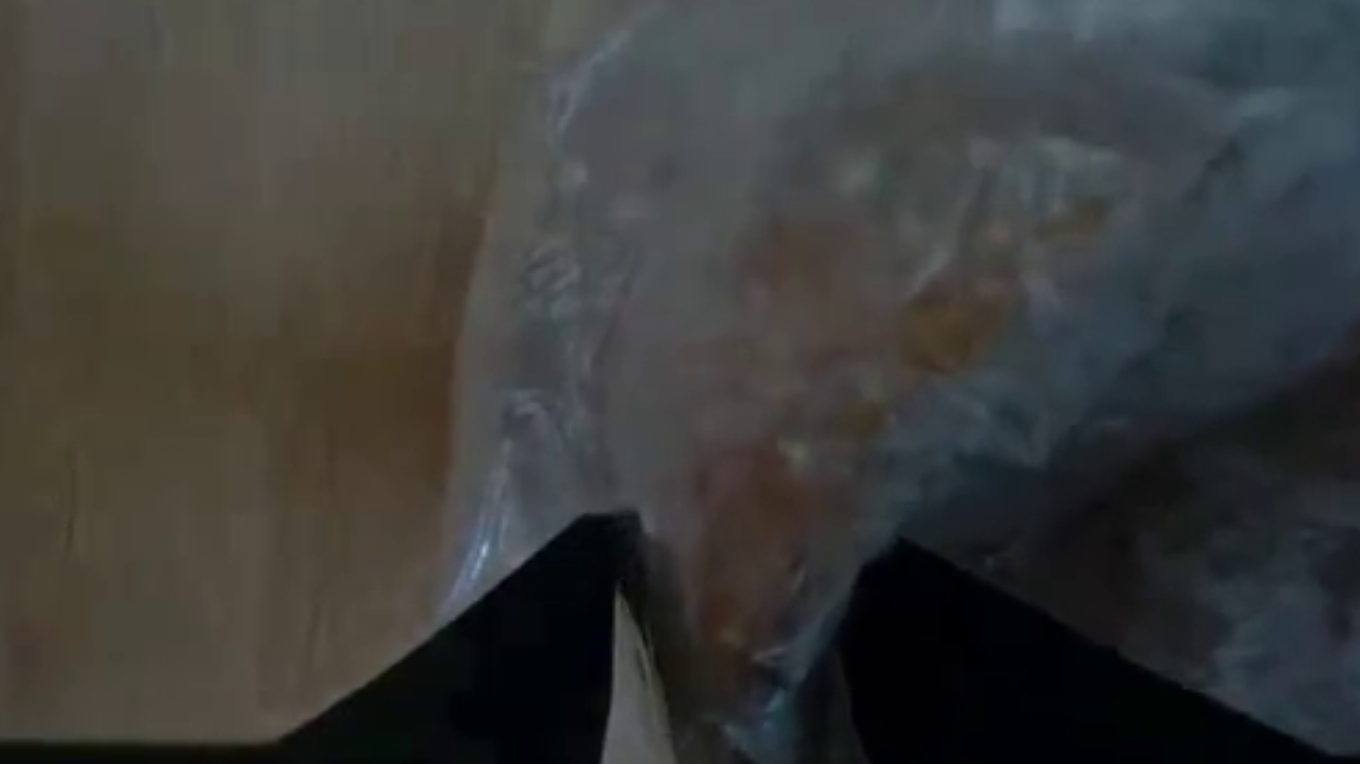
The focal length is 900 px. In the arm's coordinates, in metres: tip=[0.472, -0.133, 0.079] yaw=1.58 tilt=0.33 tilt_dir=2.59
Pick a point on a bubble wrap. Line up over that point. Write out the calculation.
Bubble wrap: at (721, 619)
Where the gripper would land: (721, 553)
Error right in the image ≈ -0.003 m
Error up in the image ≈ -0.006 m
Image right, in the arm's axes = (cos(yaw), sin(yaw)) = (cos(1.58), sin(1.58)) = (-0.009, 1.000)
Image up, in the arm's axes = (-sin(yaw), cos(yaw)) = (-1.000, -0.009)
Move = error right × image right + error up × image up = -0.003 × (-0.009, 1.000) + (-0.006) × (-1.000, -0.009) = (0.006, -0.003) m
New position = tip + move = (0.472, -0.133) + (0.006, -0.003) = (0.478, -0.136) m
Distance to move = √(0.006² + (-0.003)²) = 0.007 m
Already lined up (within 0.02 m)? 0.007 < 0.02, so yes
